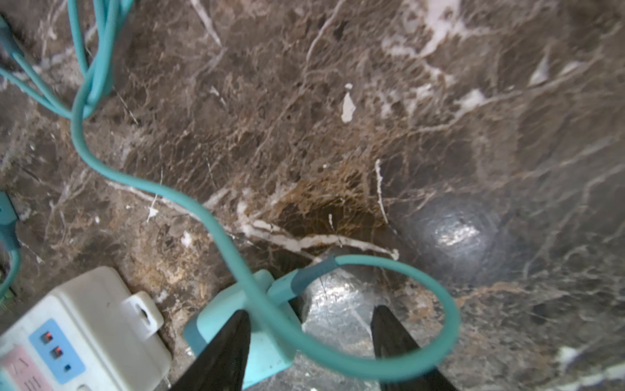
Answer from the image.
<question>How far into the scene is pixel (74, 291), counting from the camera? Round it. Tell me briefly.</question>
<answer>In this image, the depth of pixel (74, 291) is roughly 12cm.</answer>
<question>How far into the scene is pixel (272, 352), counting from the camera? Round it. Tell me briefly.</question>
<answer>In this image, the depth of pixel (272, 352) is roughly 10cm.</answer>
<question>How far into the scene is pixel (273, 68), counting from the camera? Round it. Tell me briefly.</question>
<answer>In this image, the depth of pixel (273, 68) is roughly 10cm.</answer>
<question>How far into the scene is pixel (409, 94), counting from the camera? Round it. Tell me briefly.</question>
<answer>In this image, the depth of pixel (409, 94) is roughly 9cm.</answer>
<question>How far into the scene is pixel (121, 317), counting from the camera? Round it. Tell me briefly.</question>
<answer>In this image, the depth of pixel (121, 317) is roughly 13cm.</answer>
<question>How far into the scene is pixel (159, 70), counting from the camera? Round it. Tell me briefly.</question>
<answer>In this image, the depth of pixel (159, 70) is roughly 11cm.</answer>
